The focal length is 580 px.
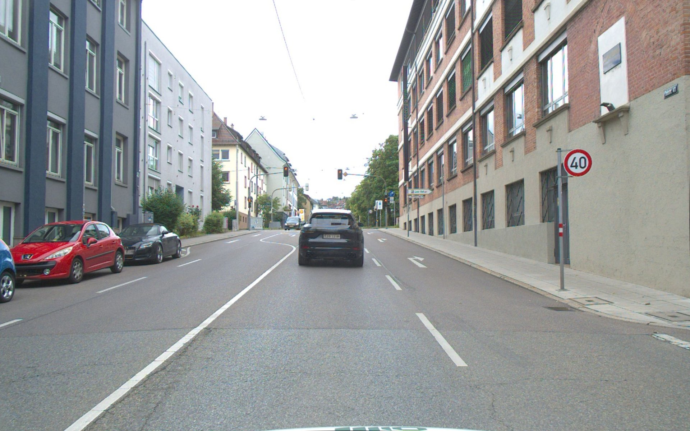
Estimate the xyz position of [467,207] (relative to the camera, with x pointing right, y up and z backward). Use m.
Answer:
(6.11, 0.21, -30.46)

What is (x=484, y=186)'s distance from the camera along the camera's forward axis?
26.2 metres

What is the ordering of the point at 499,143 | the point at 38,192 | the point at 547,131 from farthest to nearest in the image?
the point at 499,143 → the point at 38,192 → the point at 547,131

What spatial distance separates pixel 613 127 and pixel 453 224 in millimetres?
20484

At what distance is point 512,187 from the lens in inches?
896

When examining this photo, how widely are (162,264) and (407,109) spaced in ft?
126

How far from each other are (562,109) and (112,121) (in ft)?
63.7

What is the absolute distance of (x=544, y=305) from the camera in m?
10.8

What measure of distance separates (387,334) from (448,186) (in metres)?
28.0

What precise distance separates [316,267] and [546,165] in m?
8.00

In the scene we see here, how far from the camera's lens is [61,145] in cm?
2179

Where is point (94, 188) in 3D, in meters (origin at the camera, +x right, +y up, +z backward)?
(-10.83, 0.94, -24.54)

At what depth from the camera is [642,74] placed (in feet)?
41.5

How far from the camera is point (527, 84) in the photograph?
2031 centimetres

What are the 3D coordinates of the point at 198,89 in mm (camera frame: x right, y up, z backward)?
(-14106, 10875, -53848)

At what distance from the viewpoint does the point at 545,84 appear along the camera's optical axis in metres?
19.3

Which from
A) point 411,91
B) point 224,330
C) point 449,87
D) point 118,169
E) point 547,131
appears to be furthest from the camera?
point 411,91

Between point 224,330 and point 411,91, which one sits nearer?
point 224,330

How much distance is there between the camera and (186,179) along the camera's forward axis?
49.3 meters

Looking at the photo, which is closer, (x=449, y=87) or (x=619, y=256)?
(x=619, y=256)

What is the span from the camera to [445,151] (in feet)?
118

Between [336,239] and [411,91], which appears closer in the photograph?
[336,239]

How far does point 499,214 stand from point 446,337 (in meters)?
17.2
